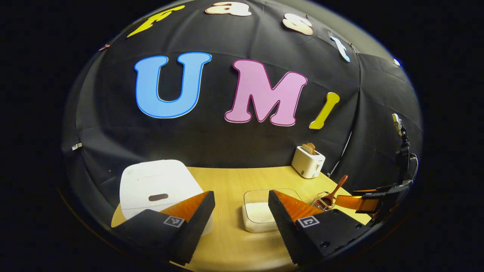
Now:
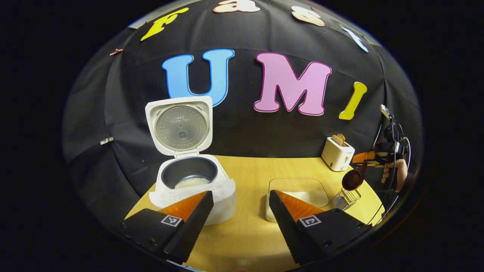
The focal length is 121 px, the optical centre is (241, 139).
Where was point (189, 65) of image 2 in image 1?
[162, 68]
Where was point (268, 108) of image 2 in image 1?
[239, 118]
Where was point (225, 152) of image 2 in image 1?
[194, 163]
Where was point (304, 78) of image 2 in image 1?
[279, 88]
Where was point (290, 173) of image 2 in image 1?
[262, 182]
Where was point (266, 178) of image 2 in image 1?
[239, 190]
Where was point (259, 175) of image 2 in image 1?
[231, 187]
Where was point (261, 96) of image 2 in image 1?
[233, 106]
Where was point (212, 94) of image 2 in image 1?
[181, 101]
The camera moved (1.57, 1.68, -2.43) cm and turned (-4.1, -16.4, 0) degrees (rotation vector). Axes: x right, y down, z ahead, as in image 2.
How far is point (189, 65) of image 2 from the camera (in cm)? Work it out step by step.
Same point in image 1: (162, 68)
Lens distortion: too large to triangulate
Estimated depth ≈ 39.5 cm
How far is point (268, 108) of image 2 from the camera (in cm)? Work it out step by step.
Same point in image 1: (239, 118)
Lens distortion: too large to triangulate
Estimated depth ≈ 51.4 cm
